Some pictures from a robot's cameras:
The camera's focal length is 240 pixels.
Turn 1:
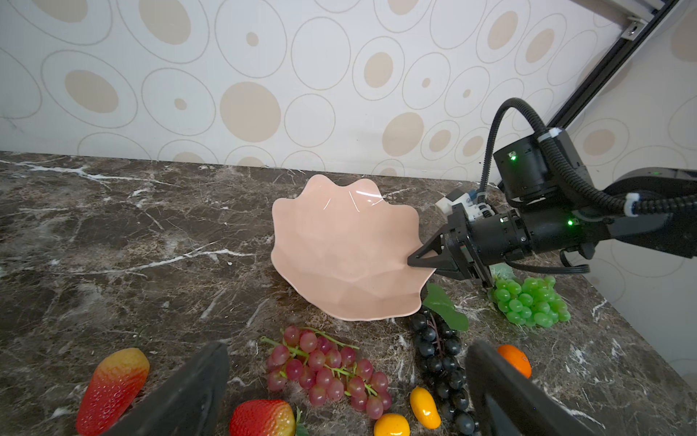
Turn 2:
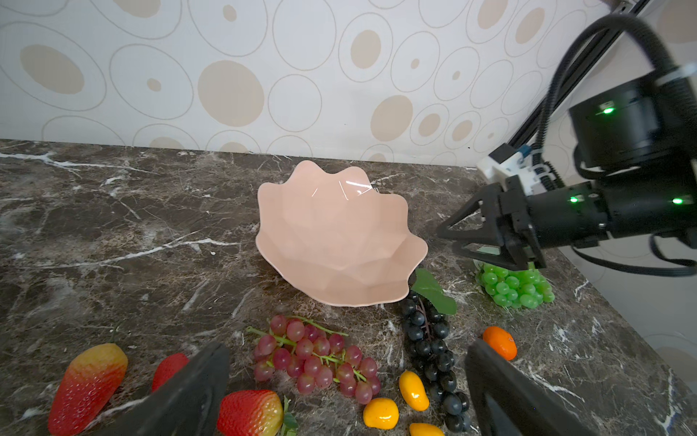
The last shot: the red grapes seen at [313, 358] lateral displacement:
3.2cm to the left.
